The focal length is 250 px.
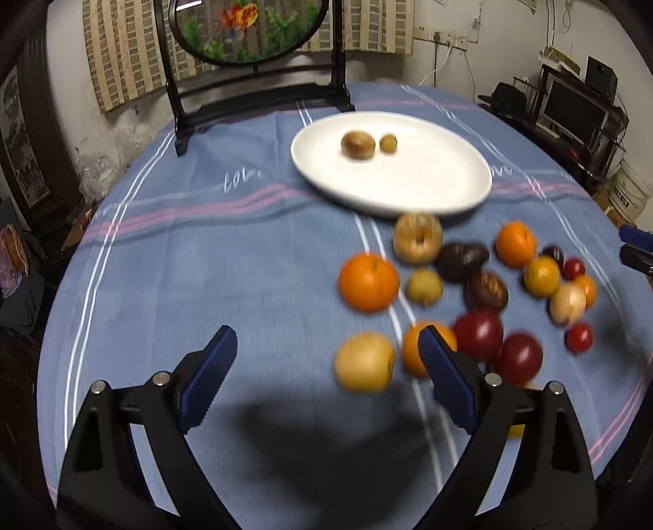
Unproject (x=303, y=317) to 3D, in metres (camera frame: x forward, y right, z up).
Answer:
(0.182, -0.017, -0.044)

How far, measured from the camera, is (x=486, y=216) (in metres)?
0.246

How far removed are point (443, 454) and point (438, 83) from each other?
145.0 centimetres

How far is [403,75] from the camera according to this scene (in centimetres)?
94.7

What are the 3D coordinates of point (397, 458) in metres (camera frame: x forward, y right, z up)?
(0.114, 0.044, -0.124)

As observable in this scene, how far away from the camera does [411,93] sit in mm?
524

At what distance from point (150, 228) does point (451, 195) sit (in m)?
0.358

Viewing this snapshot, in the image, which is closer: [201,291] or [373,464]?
[373,464]

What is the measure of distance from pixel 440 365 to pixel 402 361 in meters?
0.079

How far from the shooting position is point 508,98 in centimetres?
82.3

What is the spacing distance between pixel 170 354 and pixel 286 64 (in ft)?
3.783

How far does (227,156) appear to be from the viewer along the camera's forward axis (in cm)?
32.9

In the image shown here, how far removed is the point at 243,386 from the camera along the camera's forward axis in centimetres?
14.8

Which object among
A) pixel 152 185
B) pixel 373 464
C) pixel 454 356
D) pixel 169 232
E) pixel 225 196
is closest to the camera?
pixel 454 356

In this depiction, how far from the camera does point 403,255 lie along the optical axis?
20.1cm

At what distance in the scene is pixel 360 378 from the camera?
0.129m

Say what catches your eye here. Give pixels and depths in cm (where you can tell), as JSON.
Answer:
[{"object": "black-framed round goldfish screen", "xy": [249, 29]}, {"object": "white plate", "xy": [428, 192], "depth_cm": 26.9}, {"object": "large brown fruit", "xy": [357, 145], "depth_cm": 29.2}]

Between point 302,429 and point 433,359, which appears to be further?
point 302,429
